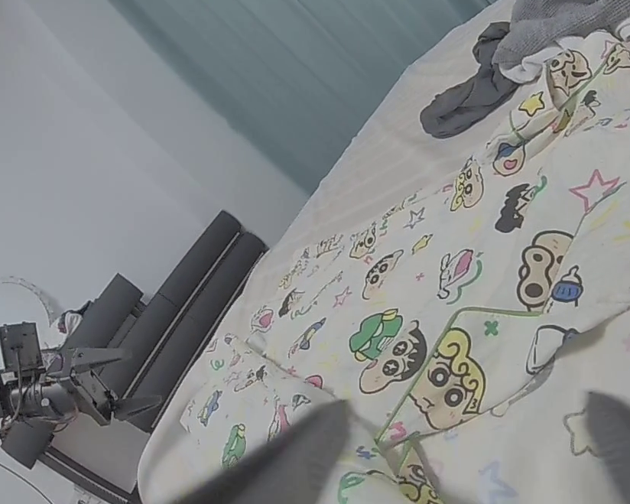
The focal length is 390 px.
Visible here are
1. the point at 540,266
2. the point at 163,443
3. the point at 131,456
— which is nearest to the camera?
the point at 540,266

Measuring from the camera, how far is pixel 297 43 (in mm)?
1842

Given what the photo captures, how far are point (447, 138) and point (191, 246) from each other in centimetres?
204.2

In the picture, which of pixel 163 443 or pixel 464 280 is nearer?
pixel 464 280

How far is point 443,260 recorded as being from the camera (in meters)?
0.29

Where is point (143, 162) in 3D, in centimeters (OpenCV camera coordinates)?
(-97.9, -46.6, 223.1)

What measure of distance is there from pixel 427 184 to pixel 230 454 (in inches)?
12.46

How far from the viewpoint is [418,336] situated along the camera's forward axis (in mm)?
235

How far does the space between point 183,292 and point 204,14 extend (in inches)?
56.57

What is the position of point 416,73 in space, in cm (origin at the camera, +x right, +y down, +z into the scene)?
(27.3, -51.8, 105.8)

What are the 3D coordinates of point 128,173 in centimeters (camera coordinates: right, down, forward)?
(-104.5, -39.6, 220.0)

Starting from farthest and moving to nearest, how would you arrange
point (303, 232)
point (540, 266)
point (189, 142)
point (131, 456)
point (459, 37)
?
1. point (189, 142)
2. point (131, 456)
3. point (459, 37)
4. point (303, 232)
5. point (540, 266)

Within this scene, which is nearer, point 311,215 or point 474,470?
point 474,470

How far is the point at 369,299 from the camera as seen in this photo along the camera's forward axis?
34.9 cm

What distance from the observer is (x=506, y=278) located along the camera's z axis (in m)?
0.18

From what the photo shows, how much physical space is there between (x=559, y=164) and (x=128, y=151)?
7.836 ft

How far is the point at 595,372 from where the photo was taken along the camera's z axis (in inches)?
4.81

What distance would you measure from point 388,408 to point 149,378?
1.95 meters

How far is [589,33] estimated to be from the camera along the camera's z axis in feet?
0.82

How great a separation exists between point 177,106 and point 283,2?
3.100 ft

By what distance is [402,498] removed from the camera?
139mm

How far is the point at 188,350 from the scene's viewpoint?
209.2cm

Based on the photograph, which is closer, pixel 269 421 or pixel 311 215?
pixel 269 421
